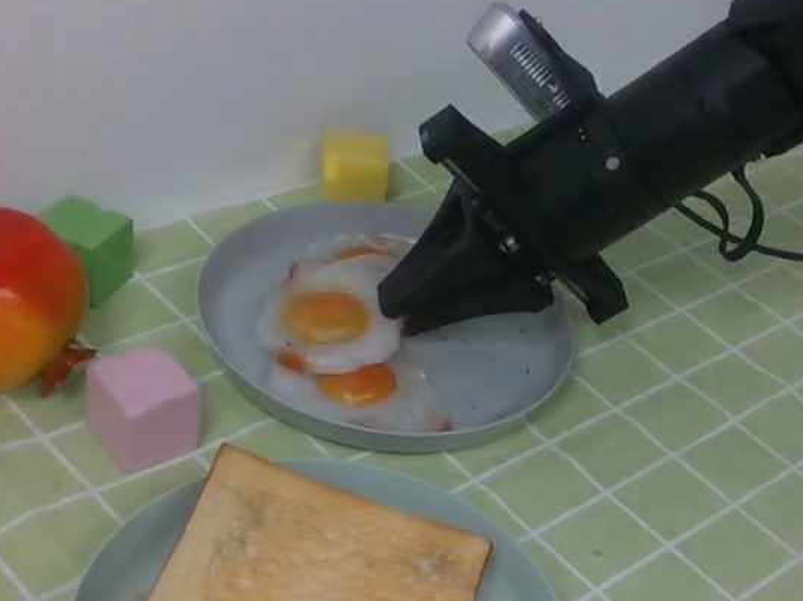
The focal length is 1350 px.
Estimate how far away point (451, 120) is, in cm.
58.7
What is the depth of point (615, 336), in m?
0.77
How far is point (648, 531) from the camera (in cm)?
64.3
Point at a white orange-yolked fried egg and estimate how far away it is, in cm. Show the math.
Location: (381, 395)
Endpoints: (273, 395), (436, 395)
Size in pixels = 436 − 273 = 163 px
Real size ≈ 8.2 cm
Depth = focal length × real size ÷ size in pixels = 1350 × 8.2 ÷ 163 = 67.9 cm
